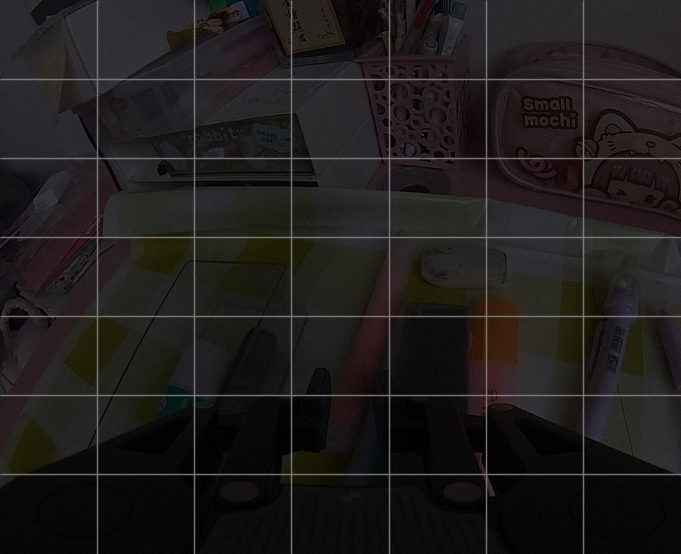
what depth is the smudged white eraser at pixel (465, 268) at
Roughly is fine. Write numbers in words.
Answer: Twenty-one centimetres.
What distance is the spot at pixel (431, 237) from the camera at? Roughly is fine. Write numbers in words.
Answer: Twenty-four centimetres.
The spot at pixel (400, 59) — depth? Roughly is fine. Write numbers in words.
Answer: Twenty-three centimetres.
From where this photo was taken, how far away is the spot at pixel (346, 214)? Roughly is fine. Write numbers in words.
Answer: Twenty-five centimetres.
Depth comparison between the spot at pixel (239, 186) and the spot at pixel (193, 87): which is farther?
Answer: The spot at pixel (239, 186).
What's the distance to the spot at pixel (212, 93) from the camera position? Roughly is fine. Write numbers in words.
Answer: Twenty-three centimetres.
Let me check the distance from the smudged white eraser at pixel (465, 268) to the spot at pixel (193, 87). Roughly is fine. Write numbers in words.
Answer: Twenty-one centimetres.
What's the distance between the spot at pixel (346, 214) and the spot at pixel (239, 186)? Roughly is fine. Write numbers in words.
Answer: Nine centimetres.
